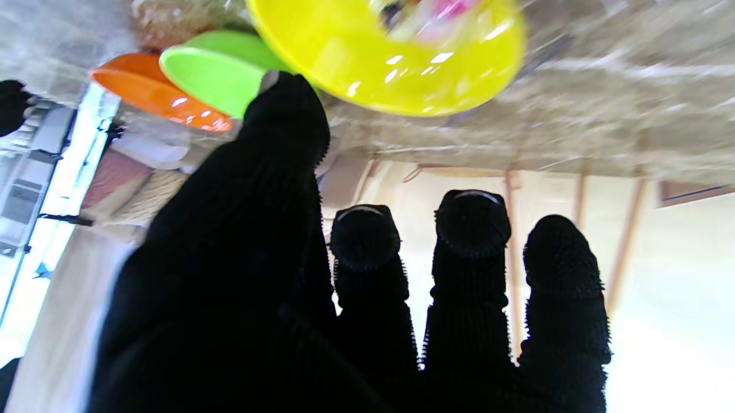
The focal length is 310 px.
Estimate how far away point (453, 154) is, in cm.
48.1
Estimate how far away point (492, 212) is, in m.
0.096
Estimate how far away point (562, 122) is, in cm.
31.5
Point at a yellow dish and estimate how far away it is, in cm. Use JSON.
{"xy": [409, 78], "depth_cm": 22.4}
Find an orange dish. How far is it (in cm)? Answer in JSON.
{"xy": [172, 102], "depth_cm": 41.3}
